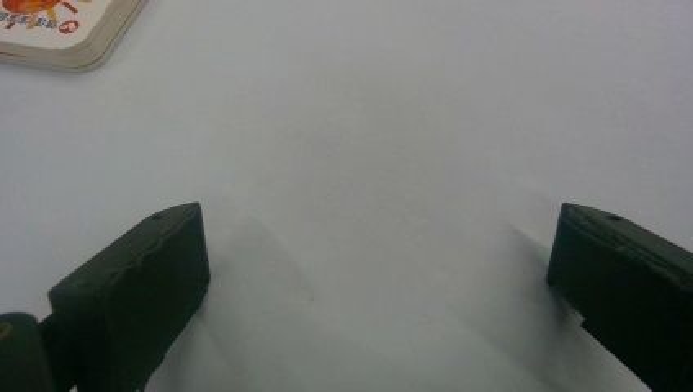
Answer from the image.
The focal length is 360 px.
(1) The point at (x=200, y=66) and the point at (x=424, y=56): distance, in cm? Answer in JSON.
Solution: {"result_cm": 8.4}
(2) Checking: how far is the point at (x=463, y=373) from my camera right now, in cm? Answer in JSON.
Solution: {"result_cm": 8.9}
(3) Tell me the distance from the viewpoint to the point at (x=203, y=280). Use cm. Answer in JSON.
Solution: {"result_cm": 8.3}
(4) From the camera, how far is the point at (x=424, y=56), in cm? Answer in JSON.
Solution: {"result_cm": 13.4}
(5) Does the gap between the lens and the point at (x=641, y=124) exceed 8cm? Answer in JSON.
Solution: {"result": true}
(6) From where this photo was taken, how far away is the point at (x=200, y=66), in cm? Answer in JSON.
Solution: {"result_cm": 13.3}
